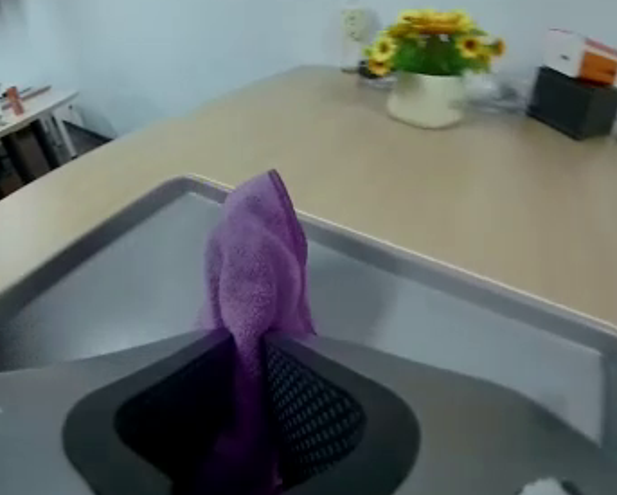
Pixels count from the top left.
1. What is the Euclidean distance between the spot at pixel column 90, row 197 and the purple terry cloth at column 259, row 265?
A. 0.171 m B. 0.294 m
B
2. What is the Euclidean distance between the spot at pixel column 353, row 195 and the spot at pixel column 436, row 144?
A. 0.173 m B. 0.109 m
A
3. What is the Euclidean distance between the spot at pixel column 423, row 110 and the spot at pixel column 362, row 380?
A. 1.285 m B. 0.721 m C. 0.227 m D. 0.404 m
D
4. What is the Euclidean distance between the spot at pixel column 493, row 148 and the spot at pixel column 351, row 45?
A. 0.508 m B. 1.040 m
A
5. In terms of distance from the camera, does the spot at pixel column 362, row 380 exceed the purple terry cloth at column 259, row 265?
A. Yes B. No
B
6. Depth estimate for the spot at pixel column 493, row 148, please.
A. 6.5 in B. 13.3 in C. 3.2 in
B
